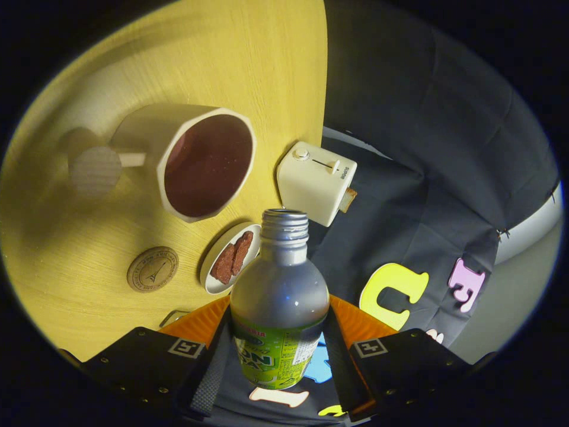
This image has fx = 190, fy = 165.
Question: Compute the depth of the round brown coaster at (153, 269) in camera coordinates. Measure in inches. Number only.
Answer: 8.4

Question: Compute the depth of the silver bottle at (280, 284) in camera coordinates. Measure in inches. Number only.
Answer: 3.7

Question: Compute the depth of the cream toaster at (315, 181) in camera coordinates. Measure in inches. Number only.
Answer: 15.5

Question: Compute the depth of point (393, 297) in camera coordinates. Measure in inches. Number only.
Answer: 24.6

